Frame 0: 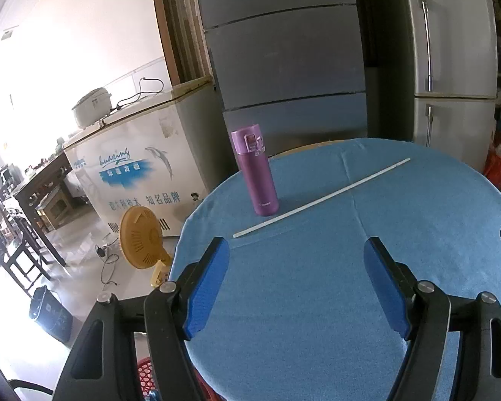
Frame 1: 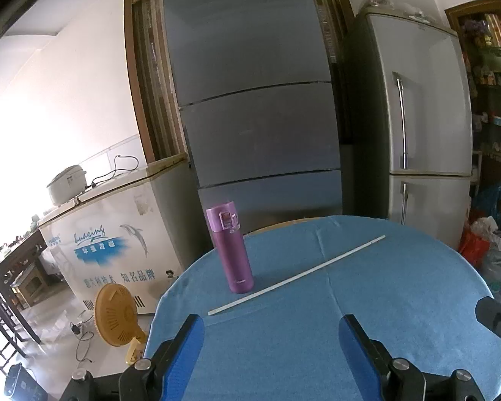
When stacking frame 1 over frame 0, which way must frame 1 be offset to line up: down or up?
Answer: up
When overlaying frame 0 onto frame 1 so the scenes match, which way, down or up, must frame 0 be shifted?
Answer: down
